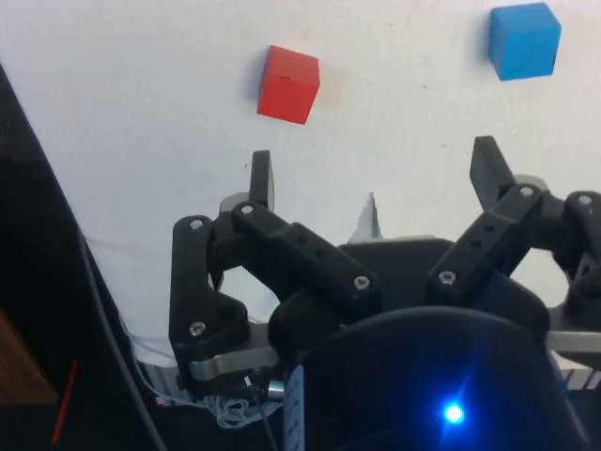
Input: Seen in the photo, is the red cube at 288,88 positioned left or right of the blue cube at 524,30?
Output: left
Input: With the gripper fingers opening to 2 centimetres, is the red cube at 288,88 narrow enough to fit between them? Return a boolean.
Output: false
